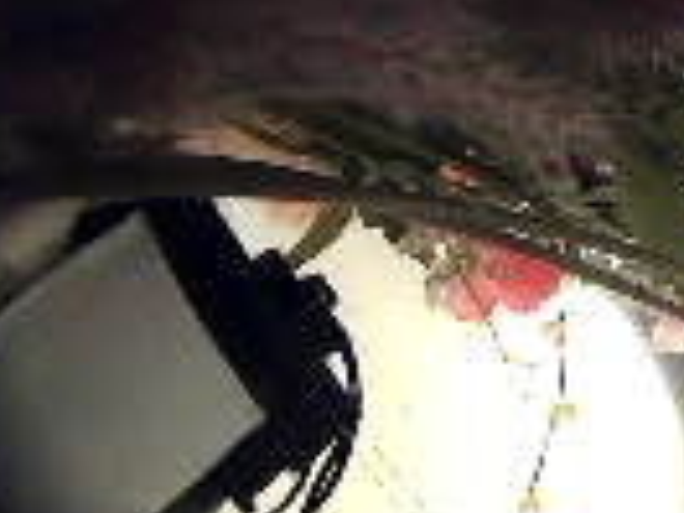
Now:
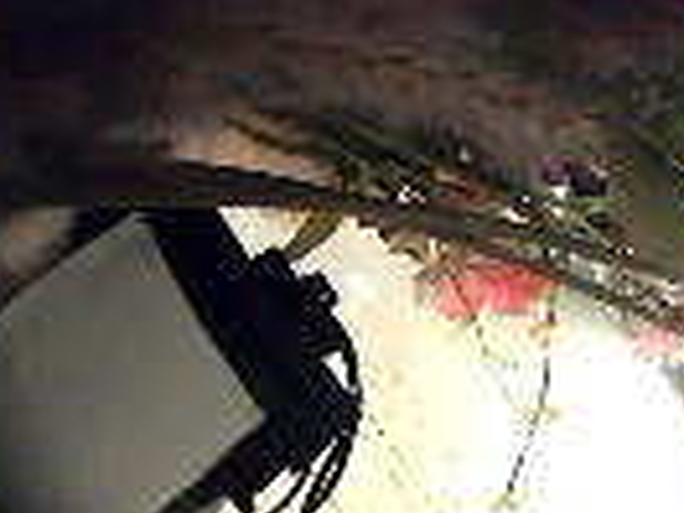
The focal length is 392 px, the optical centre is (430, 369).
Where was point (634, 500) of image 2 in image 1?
[599, 448]
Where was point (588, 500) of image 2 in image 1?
[551, 449]
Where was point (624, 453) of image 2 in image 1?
[588, 400]
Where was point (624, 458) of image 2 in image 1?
[588, 405]
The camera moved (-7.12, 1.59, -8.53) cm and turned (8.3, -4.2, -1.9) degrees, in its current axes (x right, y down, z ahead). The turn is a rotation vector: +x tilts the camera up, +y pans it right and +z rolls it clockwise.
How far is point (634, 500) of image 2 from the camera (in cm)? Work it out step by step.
In image 1: (599, 448)
Lens distortion: too large to triangulate
Depth by eye ≈ 161.1 cm
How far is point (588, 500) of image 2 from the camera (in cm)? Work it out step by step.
In image 1: (551, 449)
Lens distortion: too large to triangulate
Depth by eye ≈ 154.2 cm
